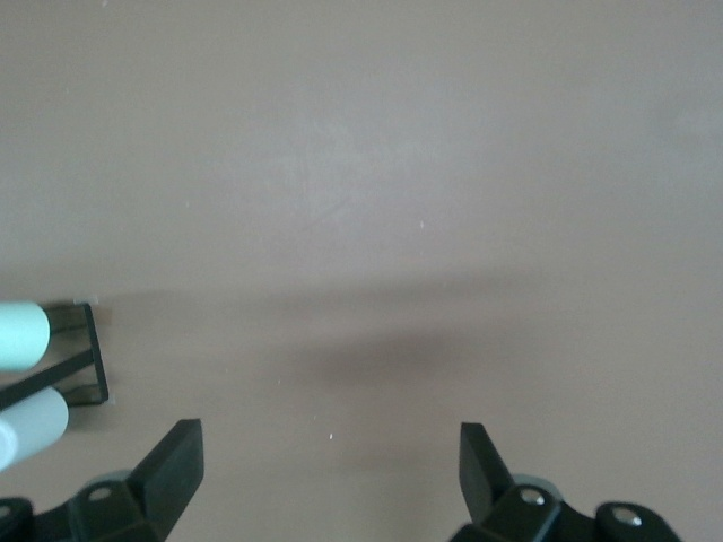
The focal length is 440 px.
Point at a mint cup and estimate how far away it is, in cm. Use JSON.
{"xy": [23, 335], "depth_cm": 44.4}
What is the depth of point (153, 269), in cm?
54.1
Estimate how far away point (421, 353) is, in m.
0.556
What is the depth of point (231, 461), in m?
0.575
